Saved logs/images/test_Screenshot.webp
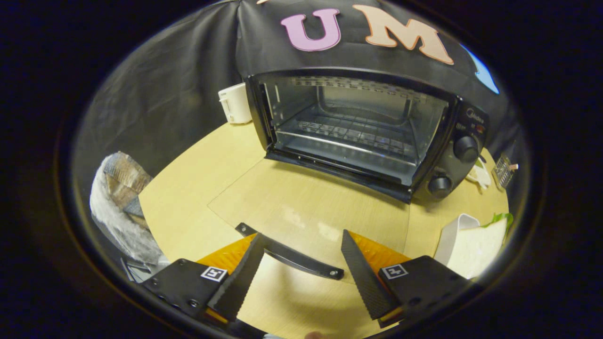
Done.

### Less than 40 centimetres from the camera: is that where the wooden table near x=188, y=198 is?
Yes

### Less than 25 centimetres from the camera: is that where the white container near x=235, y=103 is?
No

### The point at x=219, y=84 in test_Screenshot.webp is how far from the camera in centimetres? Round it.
61 centimetres

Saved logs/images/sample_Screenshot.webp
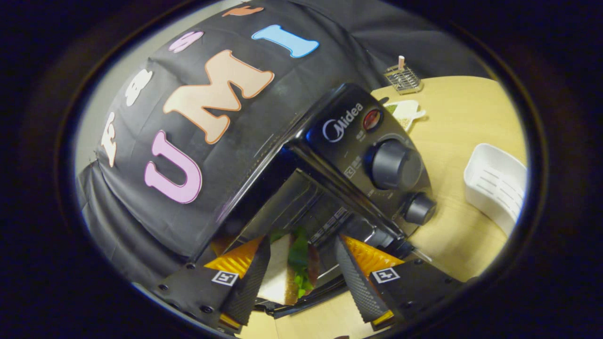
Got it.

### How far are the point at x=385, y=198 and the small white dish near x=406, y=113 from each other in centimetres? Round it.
33 centimetres

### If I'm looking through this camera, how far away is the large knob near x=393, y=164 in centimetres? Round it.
8 centimetres

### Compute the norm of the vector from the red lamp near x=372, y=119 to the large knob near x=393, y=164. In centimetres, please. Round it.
3 centimetres

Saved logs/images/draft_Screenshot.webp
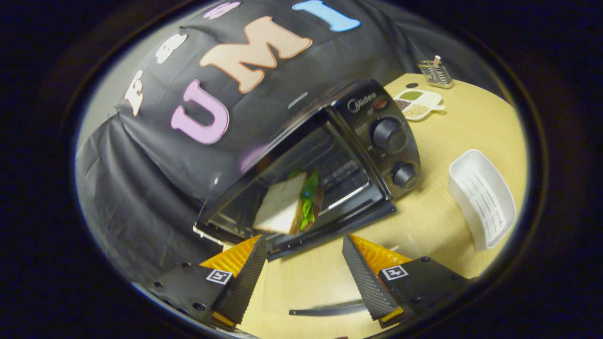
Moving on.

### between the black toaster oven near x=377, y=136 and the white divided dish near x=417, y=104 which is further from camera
The white divided dish

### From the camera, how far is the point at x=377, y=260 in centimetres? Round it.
9 centimetres

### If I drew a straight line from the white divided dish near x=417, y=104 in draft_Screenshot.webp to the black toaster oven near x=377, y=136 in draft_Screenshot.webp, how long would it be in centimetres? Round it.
32 centimetres

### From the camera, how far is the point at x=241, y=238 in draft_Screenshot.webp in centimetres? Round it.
25 centimetres

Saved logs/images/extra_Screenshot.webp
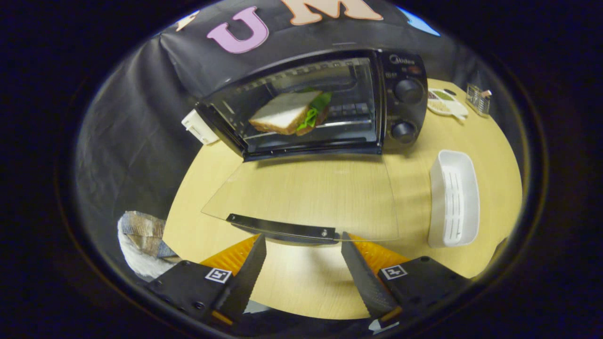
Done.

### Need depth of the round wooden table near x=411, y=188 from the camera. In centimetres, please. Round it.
22 centimetres

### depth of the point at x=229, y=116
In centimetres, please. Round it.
24 centimetres

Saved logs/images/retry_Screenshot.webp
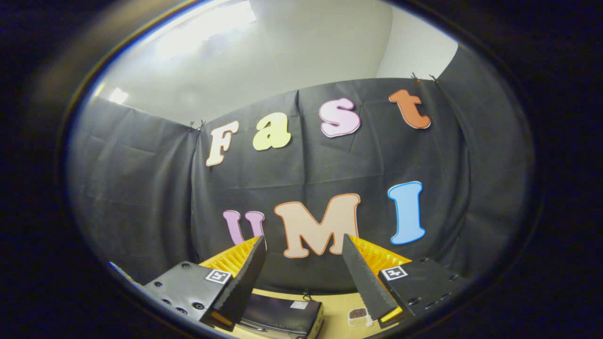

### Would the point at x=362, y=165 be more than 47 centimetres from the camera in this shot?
Yes

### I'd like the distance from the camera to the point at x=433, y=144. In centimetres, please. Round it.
51 centimetres

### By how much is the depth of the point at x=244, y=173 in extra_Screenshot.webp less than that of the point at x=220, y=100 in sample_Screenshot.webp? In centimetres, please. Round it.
6 centimetres

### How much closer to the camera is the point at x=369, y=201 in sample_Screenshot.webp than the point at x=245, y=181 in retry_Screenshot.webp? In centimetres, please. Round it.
65 centimetres

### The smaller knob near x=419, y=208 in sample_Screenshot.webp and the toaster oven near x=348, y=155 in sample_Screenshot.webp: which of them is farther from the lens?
The smaller knob

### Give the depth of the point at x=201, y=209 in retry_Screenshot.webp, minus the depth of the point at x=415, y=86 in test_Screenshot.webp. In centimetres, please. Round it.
71 centimetres

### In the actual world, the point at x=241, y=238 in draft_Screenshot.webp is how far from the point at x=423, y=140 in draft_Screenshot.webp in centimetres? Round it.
43 centimetres

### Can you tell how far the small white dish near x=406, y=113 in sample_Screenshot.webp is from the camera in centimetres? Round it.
29 centimetres

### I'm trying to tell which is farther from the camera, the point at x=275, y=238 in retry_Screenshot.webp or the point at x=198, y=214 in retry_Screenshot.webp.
The point at x=198, y=214 in retry_Screenshot.webp

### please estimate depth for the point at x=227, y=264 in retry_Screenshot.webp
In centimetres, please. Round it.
8 centimetres

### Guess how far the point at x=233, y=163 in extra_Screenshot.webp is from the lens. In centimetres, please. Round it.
39 centimetres

